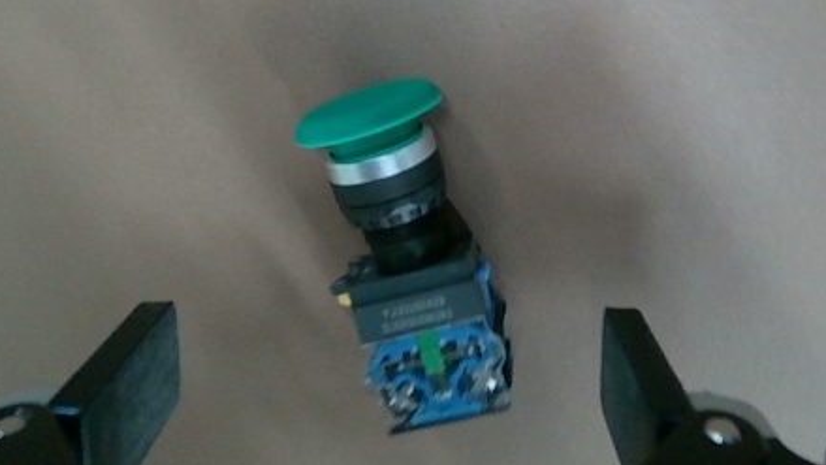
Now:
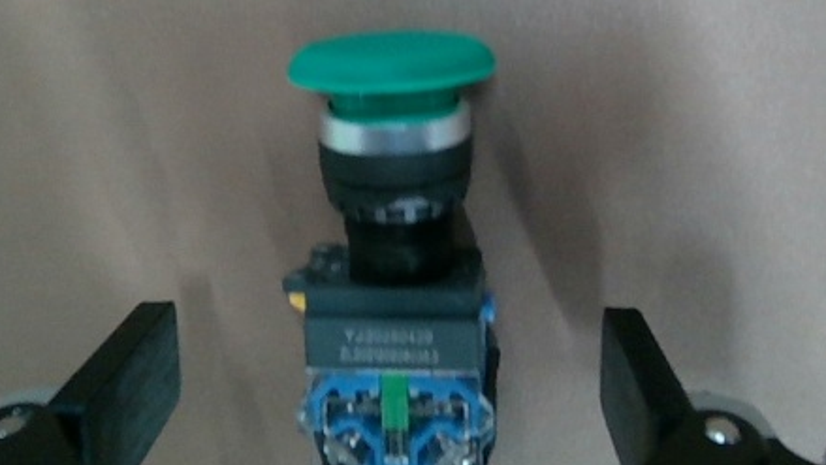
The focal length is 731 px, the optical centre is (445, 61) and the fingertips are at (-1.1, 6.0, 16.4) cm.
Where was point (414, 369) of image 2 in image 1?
[438, 326]
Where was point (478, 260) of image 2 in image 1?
[469, 239]
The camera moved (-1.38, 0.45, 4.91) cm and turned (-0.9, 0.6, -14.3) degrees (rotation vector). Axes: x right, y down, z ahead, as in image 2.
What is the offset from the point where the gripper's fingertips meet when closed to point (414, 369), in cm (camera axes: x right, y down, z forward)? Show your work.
Same point in image 1: (438, 326)
Lens distortion: small
Without the rotation = (438, 326) rotated by (0.9, -0.6, 14.3) degrees = (367, 303)
Shift in y = 303 - 369 = -66 px
Pixels from centre = 303 - 61 = 242 px
Depth = (focal length * move down - pixels from centre * move ahead) / shift = (731 * 0.45 - 242 * 4.91) / (-66) = (328.95 - 1188.22) / (-66) = -859.27 / (-66) = 13.0 cm
Right of the camera = (x - centre x) * depth / focal length = (414 - 445) * 13.0 / 731 = -0.6 cm
Down from the camera = (y - centre y) * depth / focal length = (369 - 61) * 13.0 / 731 = 5.5 cm
Offset = (right, down, depth) - fingertips = (-0.6, 5.5, 13.0) - (-1.1, 6.0, 16.4) = (0.5, -0.5, -3.4) cm
Between the fingers? maybe
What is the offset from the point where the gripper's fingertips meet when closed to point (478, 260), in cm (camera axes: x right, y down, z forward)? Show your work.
Same point in image 1: (469, 239)
Lens distortion: small
Without the rotation = (469, 239) rotated by (0.9, -0.6, 14.3) degrees = (418, 226)
Shift in x = 418 - 478 = -60 px
Pixels from centre = 418 - 445 = -27 px
Depth = (focal length * move right - pixels from centre * move ahead) / shift = (731 * (-1.38) - (-27) * 4.91) / (-60) = (-1008.78 - (-132.57)) / (-60) = -876.21 / (-60) = 14.6 cm
Right of the camera = (x - centre x) * depth / focal length = (478 - 445) * 14.6 / 731 = 0.7 cm
Down from the camera = (y - centre y) * depth / focal length = (260 - 61) * 14.6 / 731 = 4.0 cm
Offset = (right, down, depth) - fingertips = (0.7, 4.0, 14.6) - (-1.1, 6.0, 16.4) = (1.8, -2.0, -1.8) cm
Between the fingers? no
